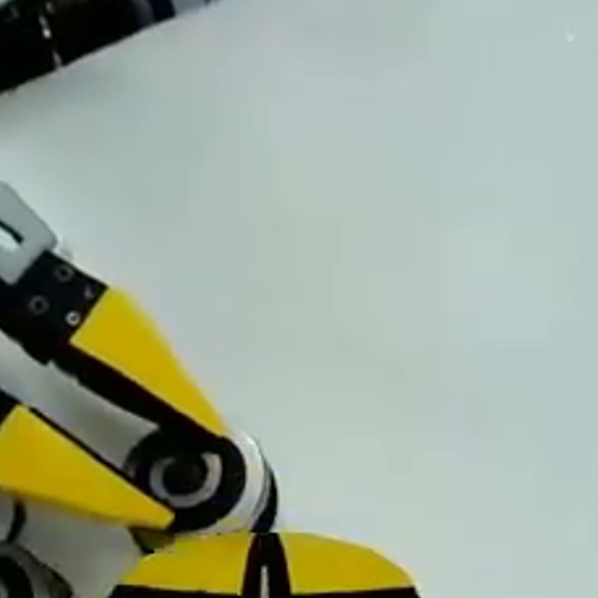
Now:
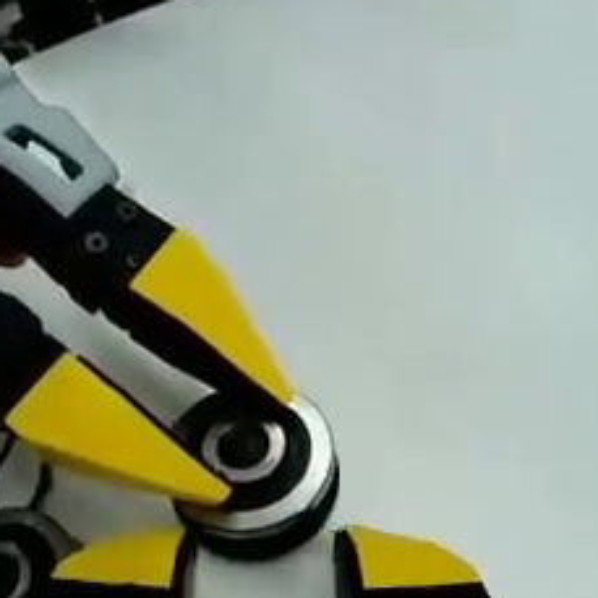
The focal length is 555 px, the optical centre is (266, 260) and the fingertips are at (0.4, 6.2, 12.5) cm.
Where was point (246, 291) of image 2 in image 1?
[174, 338]
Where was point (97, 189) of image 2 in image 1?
[37, 256]
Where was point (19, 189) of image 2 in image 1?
out of view
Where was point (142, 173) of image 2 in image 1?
[82, 223]
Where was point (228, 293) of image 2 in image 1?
[159, 342]
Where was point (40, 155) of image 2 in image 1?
out of view
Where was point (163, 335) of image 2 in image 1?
[106, 382]
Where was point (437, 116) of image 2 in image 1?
[373, 140]
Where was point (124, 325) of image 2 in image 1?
[72, 372]
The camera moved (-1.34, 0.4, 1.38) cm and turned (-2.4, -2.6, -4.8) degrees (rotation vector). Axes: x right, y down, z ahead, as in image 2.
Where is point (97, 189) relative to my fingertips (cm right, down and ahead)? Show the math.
In image 1: (37, 256)
Lens distortion: too large to triangulate
Estimated depth ≈ 13.5 cm
Right of the camera ≈ -4.3 cm
Down from the camera ≈ -1.8 cm
Offset = (right, down, depth) − fingertips = (-4.3, -1.8, 13.5) − (0.4, 6.2, 12.5) = (-4.7, -8.0, 1.0) cm
Between the fingers? no
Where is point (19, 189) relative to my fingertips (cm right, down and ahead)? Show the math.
In image 1: out of view, so can't triangulate
Estimated depth ≈ 13.1 cm
Right of the camera ≈ -6.3 cm
Down from the camera ≈ -1.8 cm
Offset = (right, down, depth) − fingertips = (-6.3, -1.8, 13.1) − (0.4, 6.2, 12.5) = (-6.7, -8.0, 0.6) cm
Between the fingers? no
